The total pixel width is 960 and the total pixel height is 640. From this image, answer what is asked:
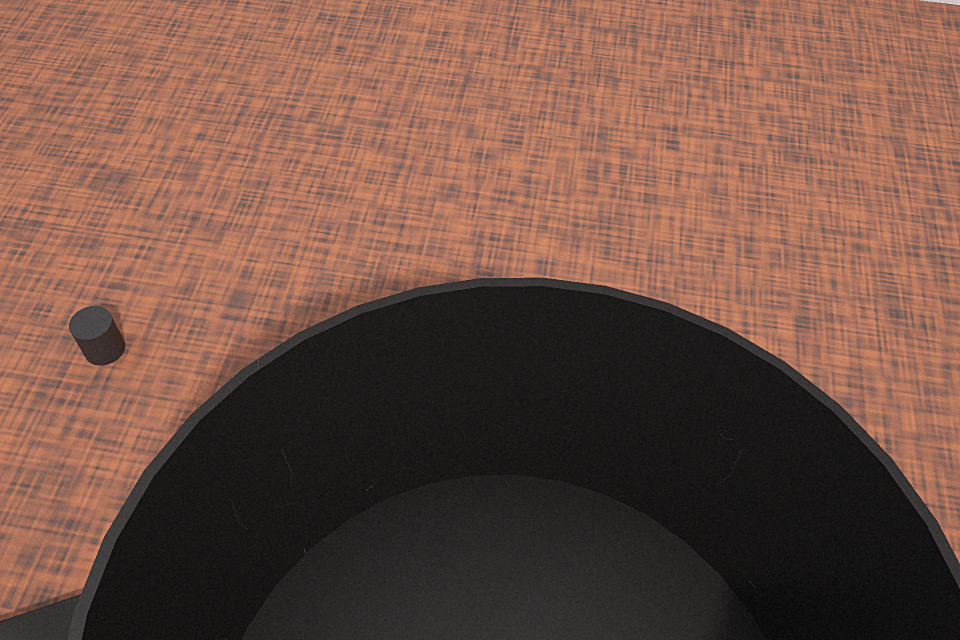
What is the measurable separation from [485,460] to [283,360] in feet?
0.374

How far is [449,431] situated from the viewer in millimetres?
313

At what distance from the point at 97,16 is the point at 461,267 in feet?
0.858

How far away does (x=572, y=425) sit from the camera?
0.310m

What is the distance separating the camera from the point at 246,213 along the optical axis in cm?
42.0

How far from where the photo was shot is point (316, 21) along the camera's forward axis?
0.502 m

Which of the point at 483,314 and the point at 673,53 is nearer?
the point at 483,314

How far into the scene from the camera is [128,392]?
36.3 cm

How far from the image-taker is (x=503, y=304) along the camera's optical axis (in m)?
0.260

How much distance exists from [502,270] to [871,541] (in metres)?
0.205

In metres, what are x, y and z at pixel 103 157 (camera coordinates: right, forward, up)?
(-0.179, 0.438, 0.077)

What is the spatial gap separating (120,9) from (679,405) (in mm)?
393

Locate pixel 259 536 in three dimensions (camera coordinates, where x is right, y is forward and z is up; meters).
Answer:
(-0.069, 0.287, -0.067)

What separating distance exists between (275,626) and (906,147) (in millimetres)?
369

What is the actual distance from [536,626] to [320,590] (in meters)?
0.075

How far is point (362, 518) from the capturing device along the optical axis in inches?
13.04

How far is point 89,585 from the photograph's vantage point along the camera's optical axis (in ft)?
0.664

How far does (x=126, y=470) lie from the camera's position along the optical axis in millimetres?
344

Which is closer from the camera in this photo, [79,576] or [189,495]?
[189,495]

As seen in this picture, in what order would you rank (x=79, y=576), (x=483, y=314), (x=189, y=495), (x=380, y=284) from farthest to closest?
1. (x=380, y=284)
2. (x=79, y=576)
3. (x=483, y=314)
4. (x=189, y=495)

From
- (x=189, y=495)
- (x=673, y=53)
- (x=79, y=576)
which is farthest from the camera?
(x=673, y=53)

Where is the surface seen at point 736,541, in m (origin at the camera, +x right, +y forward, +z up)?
(0.084, 0.303, -0.073)

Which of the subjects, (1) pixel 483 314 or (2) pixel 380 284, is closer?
(1) pixel 483 314
